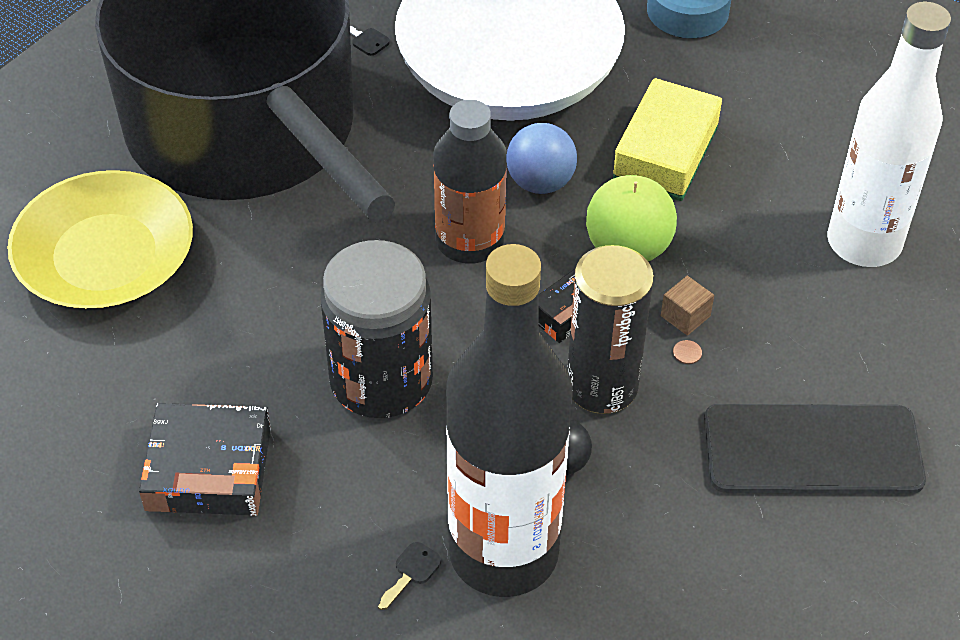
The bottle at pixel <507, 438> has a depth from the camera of 0.97 metres.
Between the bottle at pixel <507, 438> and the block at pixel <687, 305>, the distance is 0.31 metres.
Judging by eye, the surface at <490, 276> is 0.90 metres from the camera.
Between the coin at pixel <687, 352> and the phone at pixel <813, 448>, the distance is 0.12 metres.
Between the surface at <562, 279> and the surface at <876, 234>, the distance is 0.24 metres.
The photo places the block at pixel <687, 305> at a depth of 1.24 metres.
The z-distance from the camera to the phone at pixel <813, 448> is 1.18 metres.
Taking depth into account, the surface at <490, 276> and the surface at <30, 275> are 0.51 metres apart.
